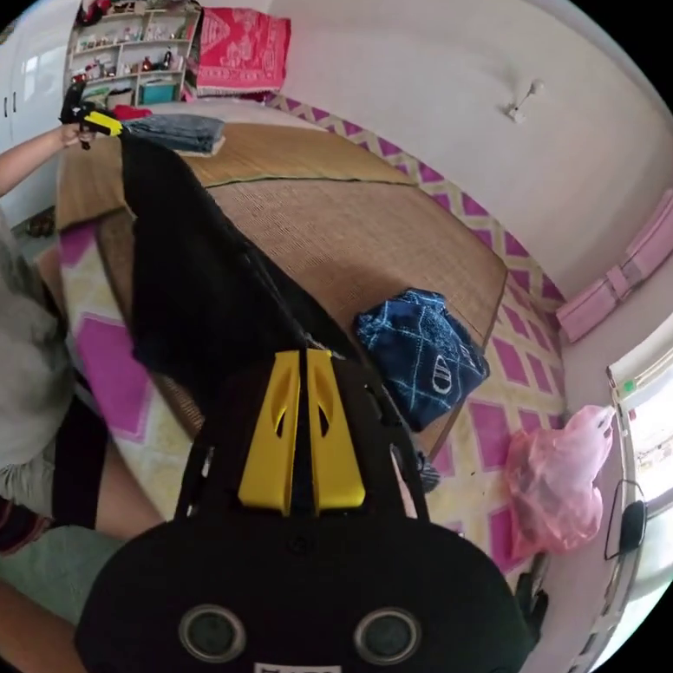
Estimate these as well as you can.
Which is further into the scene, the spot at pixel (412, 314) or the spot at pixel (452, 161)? the spot at pixel (452, 161)
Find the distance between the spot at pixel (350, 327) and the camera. 0.627 meters
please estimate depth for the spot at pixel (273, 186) 0.905 meters
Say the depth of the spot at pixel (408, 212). 1.369 meters
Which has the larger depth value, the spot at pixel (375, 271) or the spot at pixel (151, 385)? the spot at pixel (375, 271)
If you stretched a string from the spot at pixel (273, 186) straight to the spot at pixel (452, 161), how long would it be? 1.708 meters
